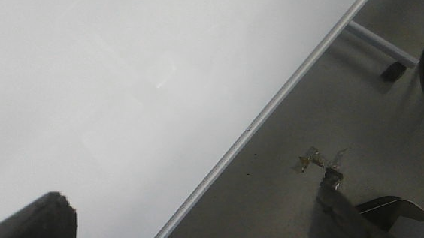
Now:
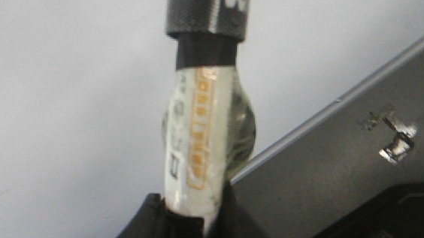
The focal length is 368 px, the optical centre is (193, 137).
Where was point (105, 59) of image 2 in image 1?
[67, 119]
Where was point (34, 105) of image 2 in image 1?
[18, 161]
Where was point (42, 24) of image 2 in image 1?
[21, 99]
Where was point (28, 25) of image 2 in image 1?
[12, 101]
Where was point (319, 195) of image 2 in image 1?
out of view
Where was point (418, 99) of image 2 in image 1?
[333, 137]
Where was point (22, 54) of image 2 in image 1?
[8, 122]
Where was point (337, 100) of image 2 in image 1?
[247, 130]
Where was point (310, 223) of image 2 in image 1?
out of view
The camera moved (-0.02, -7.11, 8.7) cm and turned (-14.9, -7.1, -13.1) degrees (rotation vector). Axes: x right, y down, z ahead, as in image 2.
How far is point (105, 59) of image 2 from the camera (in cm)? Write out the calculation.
Same point in image 1: (67, 119)
Lens distortion: small
Without the rotation = (67, 119) rotated by (14.9, 7.1, 13.1) degrees = (129, -2)
Shift in y = -2 - 59 = -61 px
Pixels from centre = -2 - 137 = -139 px
Depth = (focal length * move down - pixels from centre * move ahead) / shift = (368 * (-7.11) - (-139) * 8.7) / (-61) = (-2616.48 - (-1209.3)) / (-61) = -1407.18 / (-61) = 23.1 cm
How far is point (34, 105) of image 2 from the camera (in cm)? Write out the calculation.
Same point in image 1: (18, 161)
Lens distortion: small
Without the rotation = (18, 161) rotated by (14.9, 7.1, 13.1) degrees = (77, 31)
Shift in y = 31 - 105 = -74 px
Pixels from centre = 31 - 137 = -106 px
Depth = (focal length * move down - pixels from centre * move ahead) / shift = (368 * (-7.11) - (-106) * 8.7) / (-74) = (-2616.48 - (-922.2)) / (-74) = -1694.28 / (-74) = 22.9 cm
